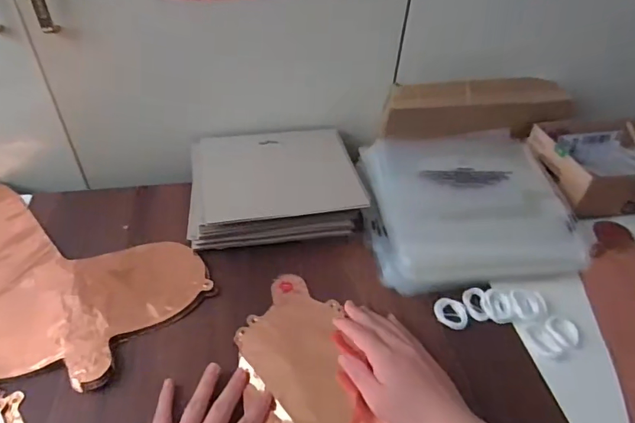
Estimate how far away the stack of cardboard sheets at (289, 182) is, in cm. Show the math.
Edges: (188, 214), (369, 199)
Physical size: about 23.6 cm
Apparent size = sqrt((369 - 188)^2 + (214 - 199)^2) = 182 px
Focal length: about 450 px
Depth = focal length * physical size / apparent size = 450 * 23.6 / 182 = 58.4 cm
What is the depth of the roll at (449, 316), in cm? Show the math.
Edges: (434, 313), (467, 313)
Physical size: about 3.6 cm
Apparent size = 467 - 434 = 33 px
Depth = focal length * physical size / apparent size = 450 * 3.6 / 33 = 49.1 cm
